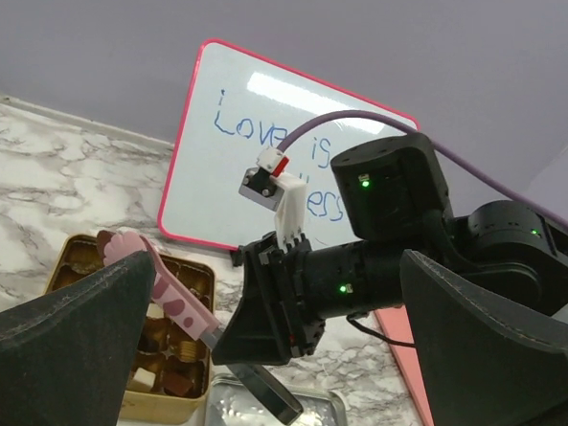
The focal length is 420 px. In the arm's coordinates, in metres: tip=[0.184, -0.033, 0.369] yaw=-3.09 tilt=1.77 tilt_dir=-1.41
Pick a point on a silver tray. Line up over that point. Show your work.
Silver tray: at (237, 413)
Spot straight below the gripper: below the image
Offset right in the image ≈ 0.117 m
Offset up in the image ≈ 0.131 m
Image right, in the arm's axes = (cos(yaw), sin(yaw)) = (cos(-3.09), sin(-3.09)) = (-0.999, -0.052)
Image up, in the arm's axes = (-sin(yaw), cos(yaw)) = (0.052, -0.999)
Move = offset right × image right + offset up × image up = 0.117 × (-0.999, -0.052) + 0.131 × (0.052, -0.999) = (-0.110, -0.137) m
Goal = tip + move = (0.184, -0.033) + (-0.110, -0.137) = (0.074, -0.170) m
Length of the move = √((-0.110)² + (-0.137)²) = 0.176 m
Lined up before moving (within 0.02 m)? 0.176 ≥ 0.02, so no
